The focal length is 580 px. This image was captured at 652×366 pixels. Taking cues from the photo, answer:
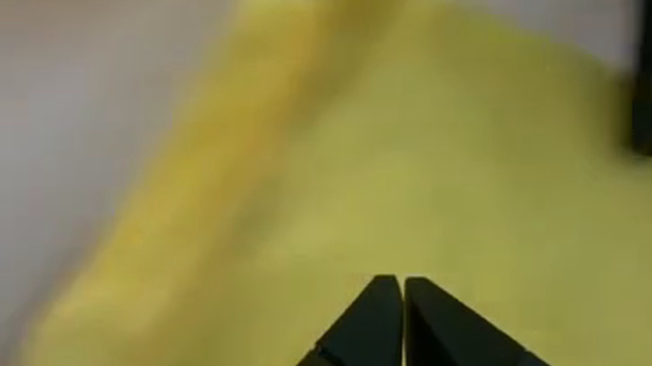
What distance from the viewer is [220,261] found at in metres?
0.150

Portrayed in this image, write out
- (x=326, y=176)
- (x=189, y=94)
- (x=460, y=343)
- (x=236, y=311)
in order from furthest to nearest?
(x=189, y=94) > (x=326, y=176) > (x=236, y=311) > (x=460, y=343)

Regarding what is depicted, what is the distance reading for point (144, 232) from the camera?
0.150 m

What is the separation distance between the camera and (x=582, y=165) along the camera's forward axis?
0.584 feet

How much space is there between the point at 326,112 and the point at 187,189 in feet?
0.154

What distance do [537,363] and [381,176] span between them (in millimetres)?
102

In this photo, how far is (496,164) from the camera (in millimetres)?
174

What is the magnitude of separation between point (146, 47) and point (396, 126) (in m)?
0.089

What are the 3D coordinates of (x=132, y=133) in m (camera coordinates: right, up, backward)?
(-0.058, 0.015, -0.178)

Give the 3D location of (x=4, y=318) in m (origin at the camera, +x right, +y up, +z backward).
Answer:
(-0.078, -0.033, -0.143)

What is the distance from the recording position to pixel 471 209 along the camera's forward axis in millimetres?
166

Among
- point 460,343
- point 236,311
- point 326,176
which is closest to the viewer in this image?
point 460,343

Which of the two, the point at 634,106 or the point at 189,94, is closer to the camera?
the point at 634,106

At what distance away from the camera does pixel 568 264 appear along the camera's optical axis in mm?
161

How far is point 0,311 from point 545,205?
0.149 meters

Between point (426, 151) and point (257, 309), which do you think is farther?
point (426, 151)

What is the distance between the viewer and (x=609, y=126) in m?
0.184

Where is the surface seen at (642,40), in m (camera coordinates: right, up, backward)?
(0.085, 0.038, -0.153)

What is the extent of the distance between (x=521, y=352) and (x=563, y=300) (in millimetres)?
93

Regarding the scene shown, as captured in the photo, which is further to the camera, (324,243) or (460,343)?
(324,243)

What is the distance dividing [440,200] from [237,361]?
0.071 meters

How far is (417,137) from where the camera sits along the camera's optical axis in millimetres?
175

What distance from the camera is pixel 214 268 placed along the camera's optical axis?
14.9 cm
